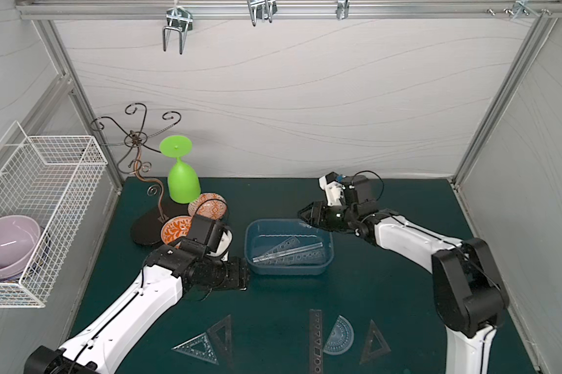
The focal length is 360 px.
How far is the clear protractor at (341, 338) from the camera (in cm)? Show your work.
Endpoints: (333, 354), (349, 321)
True span: about 8.9 cm
Apparent span = sqrt((349 - 333)^2 + (354 - 321)^2) = 37 px
Distance from the camera = focal length * true span / apparent span = 360 * 8.9 / 37 = 86.6 cm
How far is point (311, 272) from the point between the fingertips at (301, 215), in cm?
16.8
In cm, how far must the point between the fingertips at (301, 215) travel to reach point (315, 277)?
18.1
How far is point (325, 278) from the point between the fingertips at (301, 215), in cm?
19.2
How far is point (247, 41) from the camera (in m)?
0.914
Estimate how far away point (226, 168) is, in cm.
121.2
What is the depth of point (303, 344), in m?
0.889
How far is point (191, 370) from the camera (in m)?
0.853
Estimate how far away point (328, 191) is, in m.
0.910
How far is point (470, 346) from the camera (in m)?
0.573
